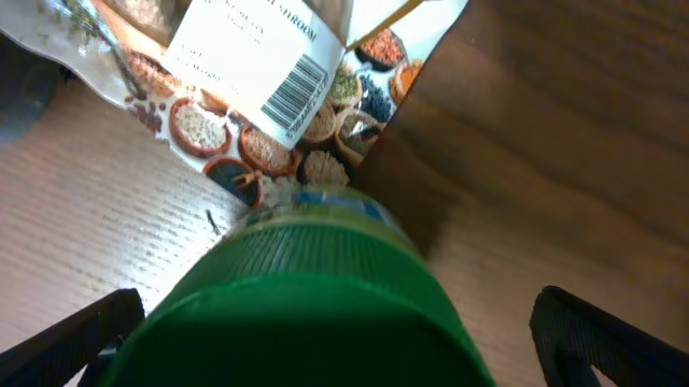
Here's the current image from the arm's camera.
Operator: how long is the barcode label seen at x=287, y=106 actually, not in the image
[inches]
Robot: Roughly 0.9 in.
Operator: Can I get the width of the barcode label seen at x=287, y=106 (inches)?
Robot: It measures about 0.5 in.
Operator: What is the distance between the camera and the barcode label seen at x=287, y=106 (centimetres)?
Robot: The camera is 11.1 cm from the barcode label seen at x=287, y=106.
